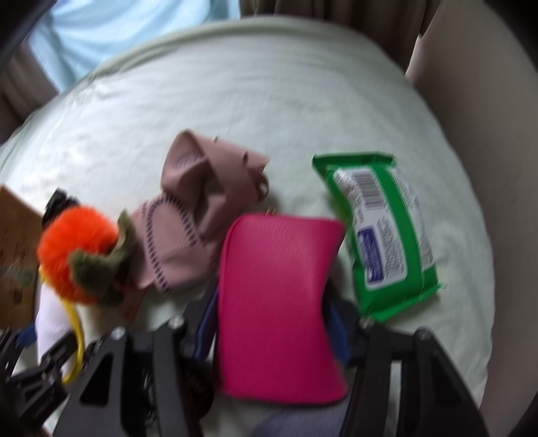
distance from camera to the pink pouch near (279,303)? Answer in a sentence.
The camera's distance to the pink pouch near (279,303) comes out to 8.3 cm.
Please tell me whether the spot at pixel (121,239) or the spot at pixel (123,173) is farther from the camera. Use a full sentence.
Of the spot at pixel (121,239) and the spot at pixel (123,173), the more remote from the camera is the spot at pixel (123,173).
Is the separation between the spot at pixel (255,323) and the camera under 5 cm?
No
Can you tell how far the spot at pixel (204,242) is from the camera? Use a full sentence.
Looking through the camera, the spot at pixel (204,242) is about 11.7 cm away.
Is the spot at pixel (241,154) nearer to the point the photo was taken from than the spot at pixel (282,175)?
Yes
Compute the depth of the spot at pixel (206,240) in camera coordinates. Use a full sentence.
Measured from the camera, the spot at pixel (206,240) is 11.7 cm away.
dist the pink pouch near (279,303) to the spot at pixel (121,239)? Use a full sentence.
As the crow flies, the pink pouch near (279,303) to the spot at pixel (121,239) is 10.3 cm.
